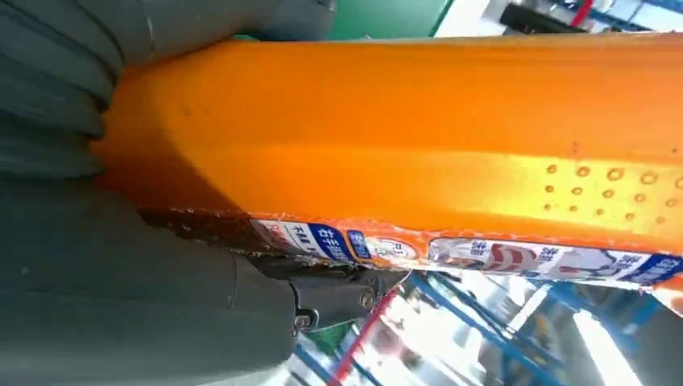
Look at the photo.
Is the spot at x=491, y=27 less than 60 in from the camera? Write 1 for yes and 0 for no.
1

